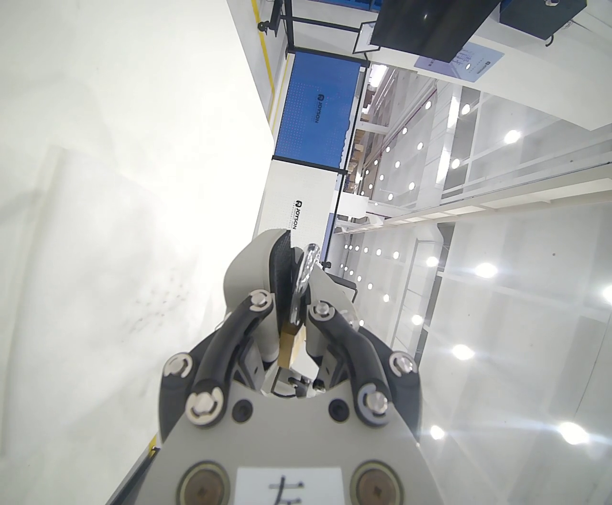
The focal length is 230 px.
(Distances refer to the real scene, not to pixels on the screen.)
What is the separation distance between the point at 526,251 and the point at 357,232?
18.842 feet

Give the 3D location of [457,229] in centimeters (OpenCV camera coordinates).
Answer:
(529.0, -77.4, 734.7)

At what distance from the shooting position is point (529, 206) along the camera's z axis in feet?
18.438

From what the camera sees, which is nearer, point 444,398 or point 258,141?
point 258,141

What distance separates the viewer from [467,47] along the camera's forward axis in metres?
2.231

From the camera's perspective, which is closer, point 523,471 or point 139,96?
point 139,96

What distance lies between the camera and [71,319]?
14.9 cm

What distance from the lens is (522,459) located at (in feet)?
14.262

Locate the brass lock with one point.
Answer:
(292, 342)

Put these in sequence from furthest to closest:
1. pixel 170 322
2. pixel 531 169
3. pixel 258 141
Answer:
pixel 531 169 → pixel 258 141 → pixel 170 322

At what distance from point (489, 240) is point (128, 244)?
8.447m

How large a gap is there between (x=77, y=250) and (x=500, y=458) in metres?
8.280

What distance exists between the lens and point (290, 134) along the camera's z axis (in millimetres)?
2994

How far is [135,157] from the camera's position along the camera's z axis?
17.2 cm

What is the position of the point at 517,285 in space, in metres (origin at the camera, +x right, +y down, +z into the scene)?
(5.583, 0.836, 5.478)

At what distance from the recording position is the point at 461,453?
5.505 meters

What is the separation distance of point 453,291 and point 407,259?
1937mm

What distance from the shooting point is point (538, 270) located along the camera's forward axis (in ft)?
16.806
